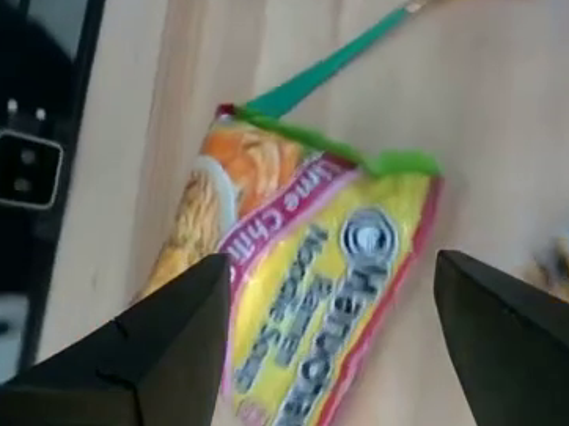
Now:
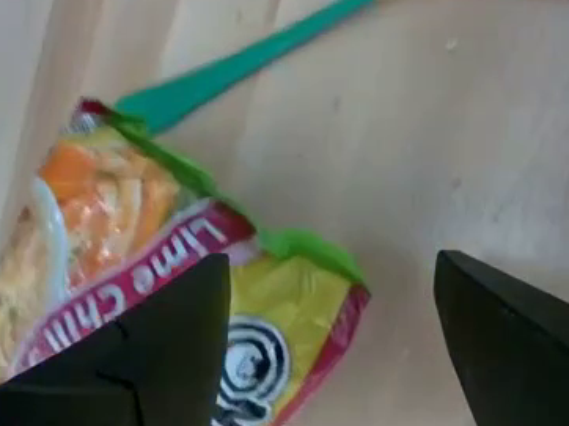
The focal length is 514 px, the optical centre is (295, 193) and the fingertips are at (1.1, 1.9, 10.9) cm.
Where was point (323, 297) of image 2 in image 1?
[413, 189]
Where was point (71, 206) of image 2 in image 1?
[231, 166]
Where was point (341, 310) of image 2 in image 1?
[426, 195]
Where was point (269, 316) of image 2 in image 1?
[381, 206]
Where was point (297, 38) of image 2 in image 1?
[358, 48]
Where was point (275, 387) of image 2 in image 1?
[392, 252]
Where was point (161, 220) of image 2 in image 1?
[295, 165]
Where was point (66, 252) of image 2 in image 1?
[234, 195]
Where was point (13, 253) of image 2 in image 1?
[189, 209]
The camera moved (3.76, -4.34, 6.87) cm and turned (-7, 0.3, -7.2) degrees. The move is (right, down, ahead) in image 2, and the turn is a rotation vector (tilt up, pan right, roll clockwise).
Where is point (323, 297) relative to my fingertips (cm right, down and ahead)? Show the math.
In image 1: (413, 189)
Lens distortion: small
Without the rotation = (413, 189) rotated by (7, -0.3, 7.2) degrees = (414, 141)
Shift in y = 141 − 297 = -156 px
Pixels from centre = 141 − 193 = -52 px
Depth = (focal length × move down − pixels from centre × move ahead) ÷ shift = (514 × (-4.34) − (-52) × 6.87) ÷ (-156) = (-2230.76 − (-357.24)) ÷ (-156) = -1873.52 ÷ (-156) = 12.0 cm
Right of the camera = (x − centre x) × depth ÷ focal length = (323 − 295) × 12.0 ÷ 514 = 0.7 cm
Down from the camera = (y − centre y) × depth ÷ focal length = (297 − 193) × 12.0 ÷ 514 = 2.4 cm
Offset = (right, down, depth) − fingertips = (0.7, 2.4, 12.0) − (1.1, 1.9, 10.9) = (-0.4, 0.5, 1.1) cm
Between the fingers? maybe
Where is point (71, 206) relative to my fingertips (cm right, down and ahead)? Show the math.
In image 1: (231, 166)
Lens distortion: small
Without the rotation = (231, 166) rotated by (7, -0.3, 7.2) degrees = (235, 94)
Shift in x = 235 − 71 = 164 px
Pixels from centre = 235 − 295 = -60 px
Depth = (focal length × move right − pixels from centre × move ahead) ÷ shift = (514 × 3.76 − (-60) × 6.87) ÷ 164 = (1932.64 − (-412.2)) ÷ 164 = 2344.84 ÷ 164 = 14.3 cm
Right of the camera = (x − centre x) × depth ÷ focal length = (71 − 295) × 14.3 ÷ 514 = -6.2 cm
Down from the camera = (y − centre y) × depth ÷ focal length = (206 − 193) × 14.3 ÷ 514 = 0.4 cm
Offset = (right, down, depth) − fingertips = (-6.2, 0.4, 14.3) − (1.1, 1.9, 10.9) = (-7.3, -1.5, 3.4) cm
Between the fingers? no
